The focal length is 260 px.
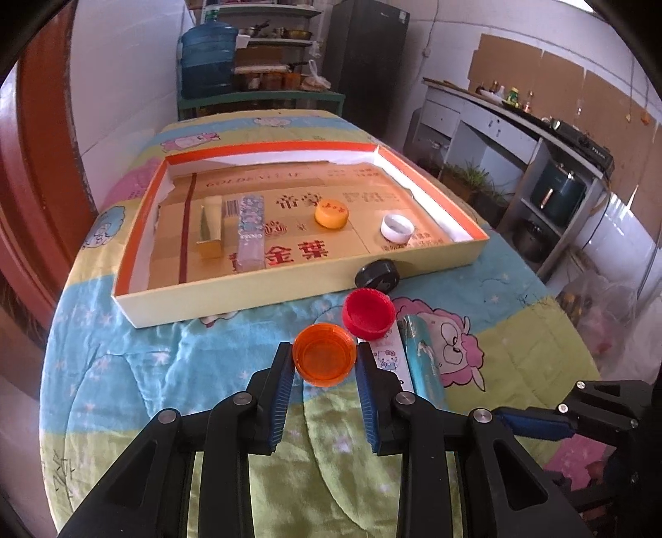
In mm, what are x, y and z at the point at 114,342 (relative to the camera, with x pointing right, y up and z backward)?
(-138, -39, -120)

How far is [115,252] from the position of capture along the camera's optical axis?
0.558 ft

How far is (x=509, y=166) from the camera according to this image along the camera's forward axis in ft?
3.637

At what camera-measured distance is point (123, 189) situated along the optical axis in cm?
24.5

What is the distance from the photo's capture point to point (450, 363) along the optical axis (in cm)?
14.9

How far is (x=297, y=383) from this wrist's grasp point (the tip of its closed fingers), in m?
0.025

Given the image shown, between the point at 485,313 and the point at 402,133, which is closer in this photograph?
the point at 485,313

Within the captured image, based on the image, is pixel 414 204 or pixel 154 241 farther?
pixel 414 204

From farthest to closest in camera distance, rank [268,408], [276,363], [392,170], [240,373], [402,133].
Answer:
[402,133] > [392,170] > [240,373] > [276,363] > [268,408]

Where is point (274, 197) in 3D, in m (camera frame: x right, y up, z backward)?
(-0.051, 0.084, -0.238)

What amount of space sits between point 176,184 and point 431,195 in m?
0.300

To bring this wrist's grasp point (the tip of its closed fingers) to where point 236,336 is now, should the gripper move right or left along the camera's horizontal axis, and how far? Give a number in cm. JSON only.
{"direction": "left", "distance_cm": 5.2}

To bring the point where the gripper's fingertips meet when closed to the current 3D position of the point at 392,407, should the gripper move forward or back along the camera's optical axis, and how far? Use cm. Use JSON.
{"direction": "back", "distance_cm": 5.5}

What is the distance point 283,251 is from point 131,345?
131 millimetres

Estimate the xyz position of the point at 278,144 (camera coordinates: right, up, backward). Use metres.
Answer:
(-0.062, 0.178, -0.289)

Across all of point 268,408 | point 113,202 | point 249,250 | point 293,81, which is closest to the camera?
point 268,408

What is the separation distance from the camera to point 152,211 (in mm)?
190

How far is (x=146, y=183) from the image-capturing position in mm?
255

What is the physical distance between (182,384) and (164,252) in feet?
0.371

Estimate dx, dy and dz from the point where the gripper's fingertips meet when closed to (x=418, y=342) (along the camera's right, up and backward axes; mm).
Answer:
(55, 0, -12)

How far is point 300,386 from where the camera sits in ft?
0.426

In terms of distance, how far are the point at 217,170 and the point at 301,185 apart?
116 mm

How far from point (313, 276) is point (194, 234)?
11.6cm

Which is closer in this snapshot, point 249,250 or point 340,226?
point 249,250

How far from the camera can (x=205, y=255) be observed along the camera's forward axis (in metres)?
0.174

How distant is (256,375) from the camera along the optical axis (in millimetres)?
95

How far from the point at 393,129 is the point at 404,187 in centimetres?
238.8
